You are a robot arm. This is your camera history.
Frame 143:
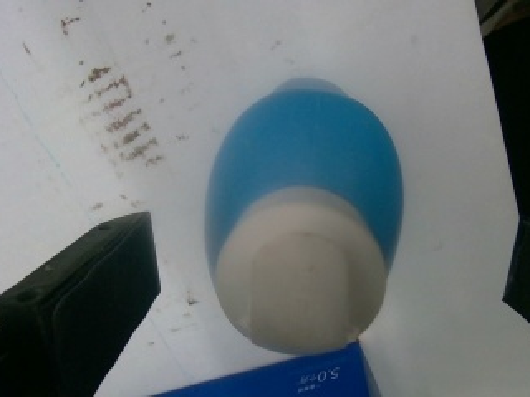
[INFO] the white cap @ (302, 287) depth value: 5.7 cm
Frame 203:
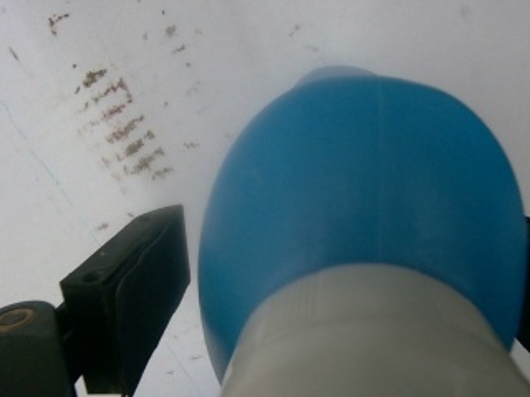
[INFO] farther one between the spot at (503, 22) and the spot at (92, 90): The spot at (92, 90)
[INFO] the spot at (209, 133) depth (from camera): 21.6 cm
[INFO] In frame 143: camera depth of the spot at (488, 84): 22.1 cm
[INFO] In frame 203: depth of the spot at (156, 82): 21.1 cm
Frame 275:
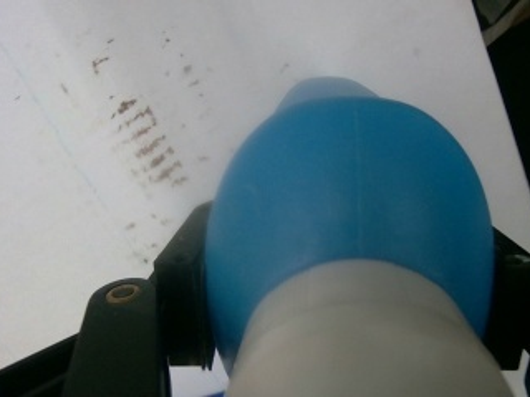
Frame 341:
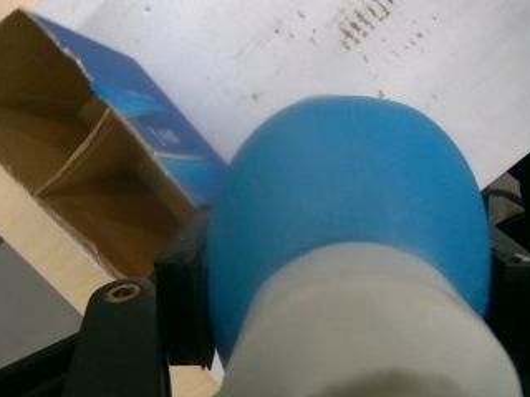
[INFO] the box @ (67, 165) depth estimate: 28.8 cm
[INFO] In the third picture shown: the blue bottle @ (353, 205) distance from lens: 6.7 cm
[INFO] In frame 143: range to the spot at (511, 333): 27.4 cm
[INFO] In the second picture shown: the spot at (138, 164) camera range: 23.0 cm
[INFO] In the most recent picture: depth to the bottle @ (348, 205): 6.8 cm
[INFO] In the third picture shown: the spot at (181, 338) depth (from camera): 7.9 cm
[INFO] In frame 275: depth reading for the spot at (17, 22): 26.6 cm
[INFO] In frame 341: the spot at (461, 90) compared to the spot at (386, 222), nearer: The spot at (386, 222)
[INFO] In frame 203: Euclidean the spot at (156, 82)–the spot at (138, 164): 5.2 cm
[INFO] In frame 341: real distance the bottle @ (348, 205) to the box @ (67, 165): 27.9 cm
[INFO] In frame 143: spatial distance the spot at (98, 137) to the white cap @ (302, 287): 24.4 cm
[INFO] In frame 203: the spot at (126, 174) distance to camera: 23.3 cm
